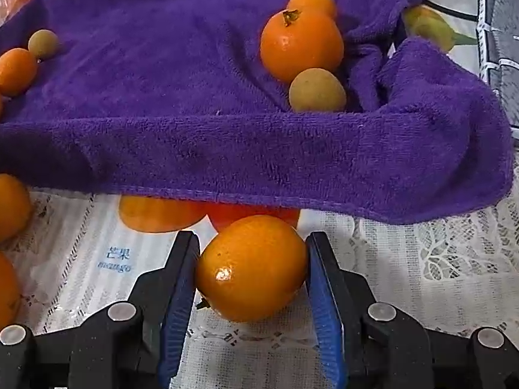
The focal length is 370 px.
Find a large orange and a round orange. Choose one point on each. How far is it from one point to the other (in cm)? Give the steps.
Large orange: at (299, 41), depth ≈ 16.7 cm
Round orange: at (252, 268), depth ≈ 10.2 cm
Gap in the image plane ≈ 8.7 cm
Depth gap = 16.7 - 10.2 = 6.5 cm
Distance = sqrt(gap in the image plane^2 + depth gap^2) = sqrt(8.7^2 + 6.5^2) = 10.9 cm
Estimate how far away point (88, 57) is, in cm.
25.4
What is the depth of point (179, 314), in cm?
8.7
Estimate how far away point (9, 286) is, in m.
0.12
